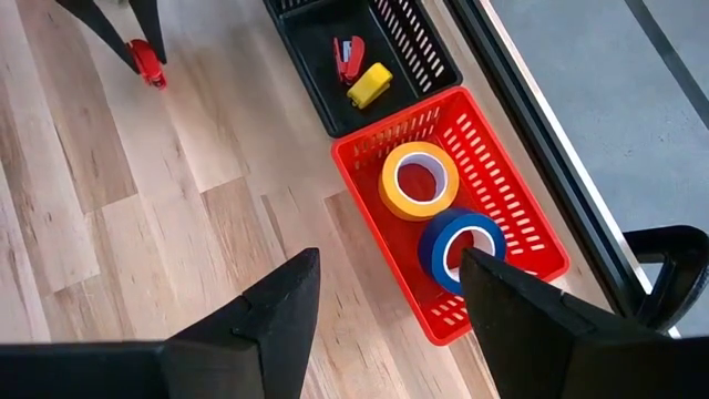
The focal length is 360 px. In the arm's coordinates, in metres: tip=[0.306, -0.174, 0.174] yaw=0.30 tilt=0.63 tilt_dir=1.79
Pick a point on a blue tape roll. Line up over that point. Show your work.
Blue tape roll: at (456, 221)
Going straight down, the gripper lands at: (359, 282)
Gap right in the image ≈ 0.067 m
Gap up in the image ≈ 0.041 m
Image right, in the arm's axes = (cos(yaw), sin(yaw)) = (cos(0.30), sin(0.30)) = (0.955, 0.296)
Image up, in the arm's axes = (-sin(yaw), cos(yaw)) = (-0.296, 0.955)
Move = gap right × image right + gap up × image up = 0.067 × (0.955, 0.296) + 0.041 × (-0.296, 0.955) = (0.052, 0.059) m
New position = tip + move = (0.306, -0.174) + (0.052, 0.059) = (0.358, -0.115) m
Distance to move = √(0.052² + 0.059²) = 0.079 m
Lined up to begin with (within 0.02 m)? 0.079 ≥ 0.02, so no
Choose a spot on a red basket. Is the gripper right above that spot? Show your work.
Red basket: at (444, 121)
Going straight down, the gripper lands at: (359, 282)
Gap right in the image ≈ 0.068 m
Gap up in the image ≈ 0.129 m
Image right, in the arm's axes = (cos(yaw), sin(yaw)) = (cos(0.30), sin(0.30)) = (0.955, 0.296)
Image up, in the arm's axes = (-sin(yaw), cos(yaw)) = (-0.296, 0.955)
Move = gap right × image right + gap up × image up = 0.068 × (0.955, 0.296) + 0.129 × (-0.296, 0.955) = (0.027, 0.143) m
New position = tip + move = (0.306, -0.174) + (0.027, 0.143) = (0.333, -0.031) m
Distance to move = √(0.027² + 0.143²) = 0.146 m
Lined up (within 0.02 m)? 0.146 ≥ 0.02, so no
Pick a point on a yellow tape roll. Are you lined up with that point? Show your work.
Yellow tape roll: at (417, 153)
Going straight down, the gripper lands at: (359, 282)
Gap right in the image ≈ 0.043 m
Gap up in the image ≈ 0.099 m
Image right, in the arm's axes = (cos(yaw), sin(yaw)) = (cos(0.30), sin(0.30)) = (0.955, 0.296)
Image up, in the arm's axes = (-sin(yaw), cos(yaw)) = (-0.296, 0.955)
Move = gap right × image right + gap up × image up = 0.043 × (0.955, 0.296) + 0.099 × (-0.296, 0.955) = (0.012, 0.107) m
New position = tip + move = (0.306, -0.174) + (0.012, 0.107) = (0.318, -0.067) m
Distance to move = √(0.012² + 0.107²) = 0.108 m
Lined up (within 0.02 m)? 0.108 ≥ 0.02, so no
